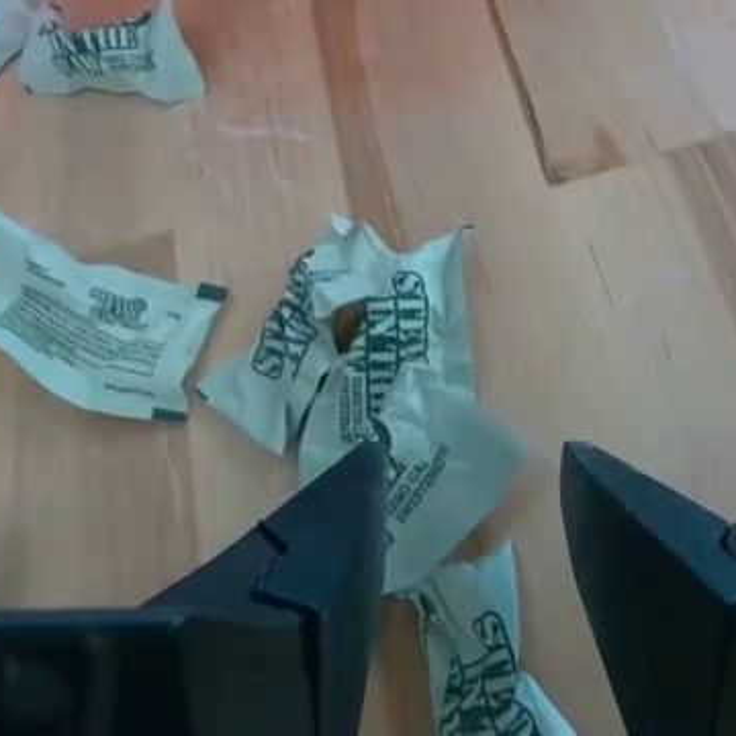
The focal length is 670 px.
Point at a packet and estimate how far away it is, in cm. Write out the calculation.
Position in the image: (99, 326)
Opposite edges: (50, 390), (92, 266)
Size in pixels = sqrt((92 - 50)**2 + (390 - 266)**2) = 131 px
True size ~ 2.9 cm
Depth = focal length * true size / size in pixels = 670 * 2.9 / 131 = 14.8 cm
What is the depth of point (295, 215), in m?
0.155
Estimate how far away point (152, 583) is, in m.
0.132
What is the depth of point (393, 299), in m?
0.129
